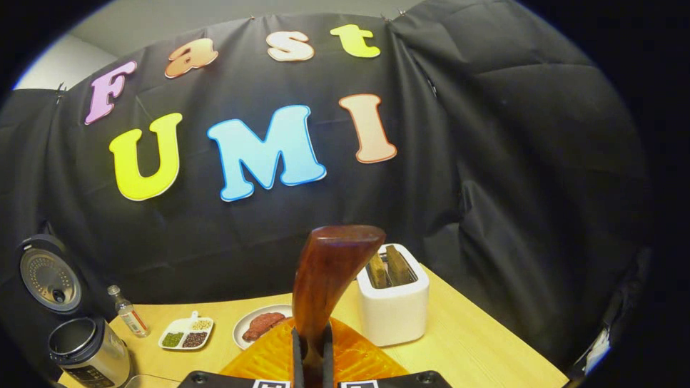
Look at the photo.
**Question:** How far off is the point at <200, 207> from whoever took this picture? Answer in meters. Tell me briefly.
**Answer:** Measured from the camera, the point at <200, 207> is 0.659 m away.

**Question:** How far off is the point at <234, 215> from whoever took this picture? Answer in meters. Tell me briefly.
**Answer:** Measured from the camera, the point at <234, 215> is 0.694 m away.

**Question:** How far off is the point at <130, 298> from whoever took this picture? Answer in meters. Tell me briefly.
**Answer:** Measured from the camera, the point at <130, 298> is 0.508 m away.

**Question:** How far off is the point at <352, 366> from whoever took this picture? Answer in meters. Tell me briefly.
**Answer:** Measured from the camera, the point at <352, 366> is 0.074 m away.

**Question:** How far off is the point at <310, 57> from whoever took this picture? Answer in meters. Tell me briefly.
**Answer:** Measured from the camera, the point at <310, 57> is 0.829 m away.

